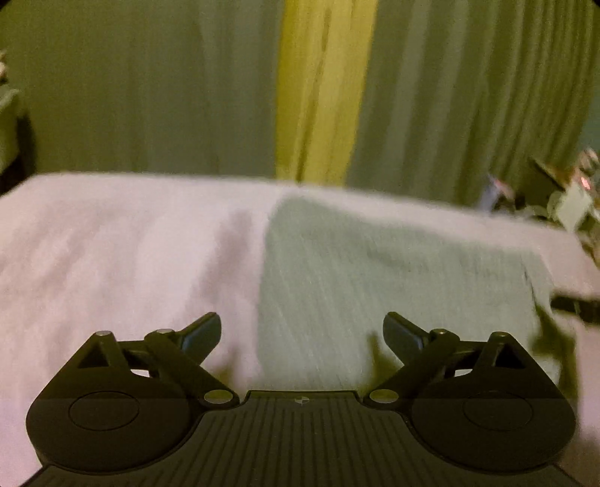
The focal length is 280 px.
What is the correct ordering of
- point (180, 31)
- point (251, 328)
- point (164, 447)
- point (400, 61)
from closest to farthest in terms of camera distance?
point (164, 447) → point (251, 328) → point (180, 31) → point (400, 61)

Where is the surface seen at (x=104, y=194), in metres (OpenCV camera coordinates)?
(-0.295, -0.078, 0.345)

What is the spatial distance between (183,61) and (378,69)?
2.218 feet

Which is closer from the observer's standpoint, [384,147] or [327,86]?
[327,86]

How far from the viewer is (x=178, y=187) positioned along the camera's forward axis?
0.382m

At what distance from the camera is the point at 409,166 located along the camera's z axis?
1.080 m

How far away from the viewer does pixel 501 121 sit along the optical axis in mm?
886

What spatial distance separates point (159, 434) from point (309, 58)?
3.268 feet

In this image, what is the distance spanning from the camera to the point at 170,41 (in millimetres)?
666

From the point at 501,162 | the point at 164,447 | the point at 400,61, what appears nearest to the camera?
the point at 164,447

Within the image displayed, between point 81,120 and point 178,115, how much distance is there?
455mm

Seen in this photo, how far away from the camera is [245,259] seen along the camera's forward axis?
0.940ft

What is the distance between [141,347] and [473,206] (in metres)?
1.345

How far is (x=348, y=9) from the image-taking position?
66.2 cm

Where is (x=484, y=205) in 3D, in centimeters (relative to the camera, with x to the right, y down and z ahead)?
(78.9, -17.0, 97.7)

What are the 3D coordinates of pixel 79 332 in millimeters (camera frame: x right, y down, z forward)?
(-200, 80, 188)

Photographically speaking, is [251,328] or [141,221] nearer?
[251,328]

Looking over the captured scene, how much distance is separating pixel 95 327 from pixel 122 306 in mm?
35

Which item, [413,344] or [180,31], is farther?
[180,31]

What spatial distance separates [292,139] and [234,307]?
0.866 m

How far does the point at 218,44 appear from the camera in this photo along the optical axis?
2.302ft

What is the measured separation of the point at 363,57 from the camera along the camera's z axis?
0.784 m

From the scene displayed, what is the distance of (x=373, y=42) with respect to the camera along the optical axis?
0.744m
